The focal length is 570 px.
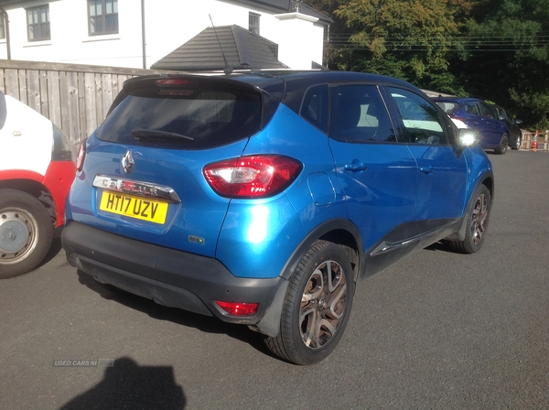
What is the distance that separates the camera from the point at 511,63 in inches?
1310

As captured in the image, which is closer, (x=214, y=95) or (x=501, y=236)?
(x=214, y=95)

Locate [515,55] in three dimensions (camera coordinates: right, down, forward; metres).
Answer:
(13.87, -8.61, 32.53)

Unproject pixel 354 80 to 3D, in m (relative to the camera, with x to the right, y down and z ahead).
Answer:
(0.58, -0.91, 4.12)

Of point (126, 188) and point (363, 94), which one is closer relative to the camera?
point (126, 188)

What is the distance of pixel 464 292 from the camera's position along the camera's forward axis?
4898 mm

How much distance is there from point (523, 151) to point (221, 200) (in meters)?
21.5

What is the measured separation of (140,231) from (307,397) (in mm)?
1355

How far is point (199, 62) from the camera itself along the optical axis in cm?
1764

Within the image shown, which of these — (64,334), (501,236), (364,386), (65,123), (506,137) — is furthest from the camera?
(506,137)

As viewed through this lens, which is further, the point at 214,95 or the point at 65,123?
the point at 65,123

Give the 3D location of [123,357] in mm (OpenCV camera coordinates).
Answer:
(-951, 962, 3570)

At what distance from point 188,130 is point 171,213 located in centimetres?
51

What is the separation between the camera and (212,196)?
3.09 meters

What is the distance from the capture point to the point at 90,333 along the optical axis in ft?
12.8

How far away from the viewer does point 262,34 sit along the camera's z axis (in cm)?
2305

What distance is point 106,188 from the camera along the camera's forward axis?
139 inches

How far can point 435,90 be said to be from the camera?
3753cm

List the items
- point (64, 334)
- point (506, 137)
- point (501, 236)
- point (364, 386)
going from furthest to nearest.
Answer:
point (506, 137) → point (501, 236) → point (64, 334) → point (364, 386)

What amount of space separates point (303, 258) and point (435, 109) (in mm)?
2585

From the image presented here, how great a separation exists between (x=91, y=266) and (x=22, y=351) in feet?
2.36

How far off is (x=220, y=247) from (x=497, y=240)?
4.71 m

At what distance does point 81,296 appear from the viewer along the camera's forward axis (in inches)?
181
